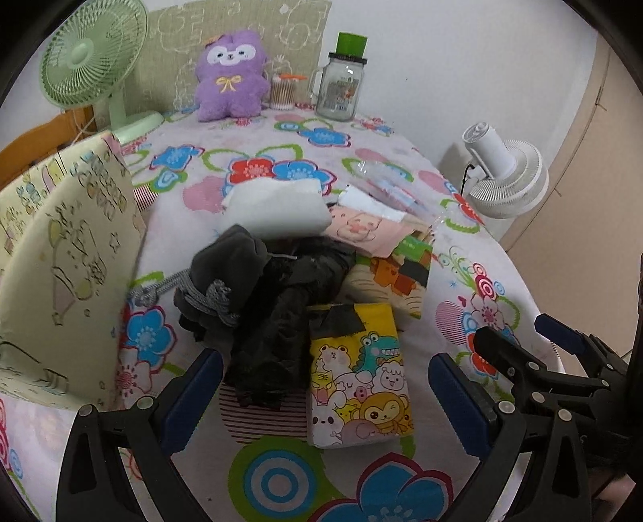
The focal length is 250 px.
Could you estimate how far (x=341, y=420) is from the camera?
9.9 centimetres

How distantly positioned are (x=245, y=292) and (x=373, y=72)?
1.998ft

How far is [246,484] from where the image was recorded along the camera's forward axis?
3.45 inches

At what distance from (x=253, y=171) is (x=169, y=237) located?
12.0cm

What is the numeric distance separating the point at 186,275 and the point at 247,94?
1.259ft

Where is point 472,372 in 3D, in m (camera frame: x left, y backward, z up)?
(-0.105, -0.144, -0.066)

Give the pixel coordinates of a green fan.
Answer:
(93, 56)

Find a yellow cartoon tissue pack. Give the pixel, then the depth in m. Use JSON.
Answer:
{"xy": [362, 382], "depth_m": 0.110}

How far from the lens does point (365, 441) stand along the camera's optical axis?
9.4 centimetres

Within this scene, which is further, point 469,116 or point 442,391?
point 469,116

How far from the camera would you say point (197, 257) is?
109mm

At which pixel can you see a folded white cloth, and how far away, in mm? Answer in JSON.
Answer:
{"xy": [277, 205], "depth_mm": 152}

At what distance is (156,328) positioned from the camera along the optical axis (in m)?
0.127

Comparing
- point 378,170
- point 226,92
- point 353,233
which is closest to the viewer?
point 353,233

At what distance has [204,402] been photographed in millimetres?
86

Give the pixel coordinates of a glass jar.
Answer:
(340,84)

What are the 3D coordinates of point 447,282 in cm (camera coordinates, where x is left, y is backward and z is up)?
(-10.4, -19.1, -0.2)

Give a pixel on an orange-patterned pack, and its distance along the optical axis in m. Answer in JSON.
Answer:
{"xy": [394, 273], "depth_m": 0.150}

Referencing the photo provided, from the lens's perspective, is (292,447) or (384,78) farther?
(384,78)

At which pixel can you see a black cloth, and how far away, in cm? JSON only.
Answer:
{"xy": [289, 321], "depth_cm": 11.3}

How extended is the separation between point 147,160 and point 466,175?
0.715 meters

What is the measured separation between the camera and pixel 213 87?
11.66 inches

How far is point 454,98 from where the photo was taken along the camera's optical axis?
48.8 centimetres
